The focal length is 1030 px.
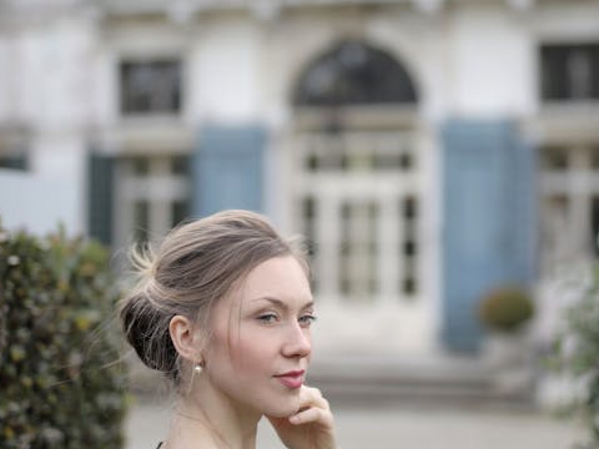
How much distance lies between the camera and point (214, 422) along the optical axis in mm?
1786

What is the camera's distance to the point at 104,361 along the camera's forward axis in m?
3.94

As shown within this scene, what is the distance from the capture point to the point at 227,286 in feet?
5.79

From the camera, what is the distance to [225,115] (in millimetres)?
13943

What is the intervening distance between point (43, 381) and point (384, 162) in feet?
35.4

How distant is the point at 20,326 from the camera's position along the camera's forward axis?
3256mm

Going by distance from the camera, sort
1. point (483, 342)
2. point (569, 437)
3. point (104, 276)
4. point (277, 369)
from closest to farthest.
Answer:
point (277, 369)
point (104, 276)
point (569, 437)
point (483, 342)

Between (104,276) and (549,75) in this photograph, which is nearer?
(104,276)

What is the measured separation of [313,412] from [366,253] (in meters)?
12.1

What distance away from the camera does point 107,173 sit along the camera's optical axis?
46.7 feet

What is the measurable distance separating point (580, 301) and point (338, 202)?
10051 mm

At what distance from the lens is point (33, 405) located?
3336mm

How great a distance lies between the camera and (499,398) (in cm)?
1164

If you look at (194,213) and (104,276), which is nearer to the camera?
(104,276)

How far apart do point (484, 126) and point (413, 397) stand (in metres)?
3.63

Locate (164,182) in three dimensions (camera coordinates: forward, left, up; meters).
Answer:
(14.46, 1.88, 0.58)

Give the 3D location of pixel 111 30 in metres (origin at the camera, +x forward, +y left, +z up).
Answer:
(14.46, 2.59, 2.68)

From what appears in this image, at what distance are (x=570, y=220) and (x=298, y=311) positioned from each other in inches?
466

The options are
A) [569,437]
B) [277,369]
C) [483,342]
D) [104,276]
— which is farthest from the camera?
[483,342]

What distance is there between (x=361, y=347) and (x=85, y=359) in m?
10.4

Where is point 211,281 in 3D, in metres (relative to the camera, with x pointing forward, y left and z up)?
(1.77, 0.15, -0.10)

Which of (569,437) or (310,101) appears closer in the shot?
(569,437)

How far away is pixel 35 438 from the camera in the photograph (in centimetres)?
339
